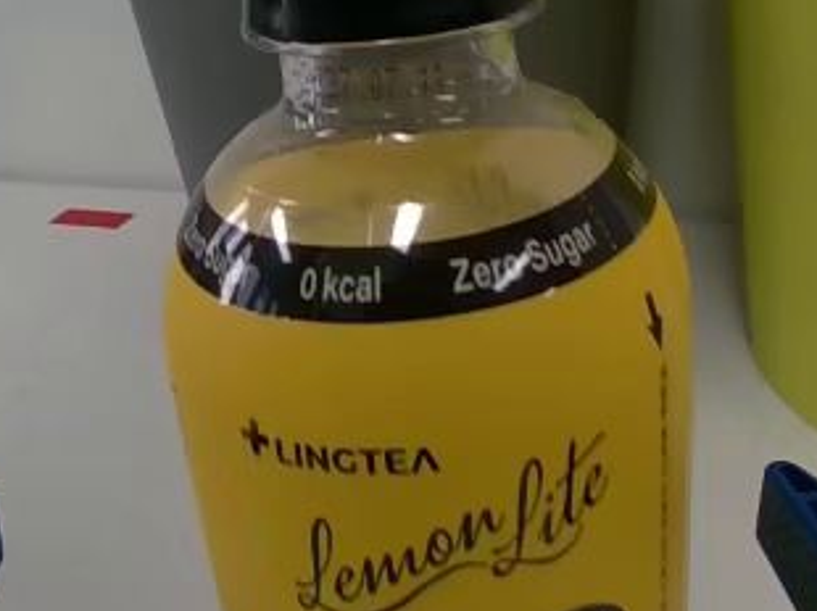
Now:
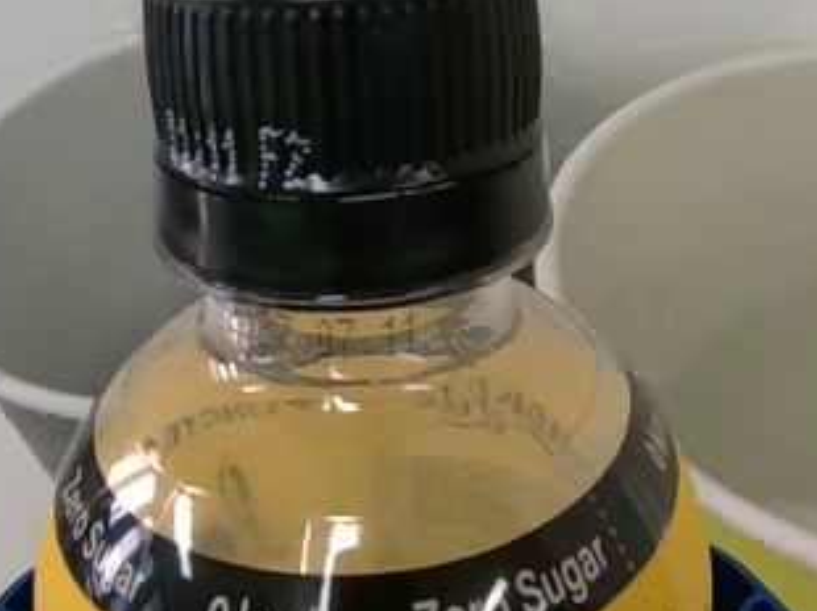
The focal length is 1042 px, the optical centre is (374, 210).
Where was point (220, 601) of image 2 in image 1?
moved
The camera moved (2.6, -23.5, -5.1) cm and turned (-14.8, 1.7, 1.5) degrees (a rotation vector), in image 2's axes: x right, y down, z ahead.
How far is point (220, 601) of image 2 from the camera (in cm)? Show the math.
In image 1: it moved, so can't triangulate
Depth by eye ≈ 8.0 cm
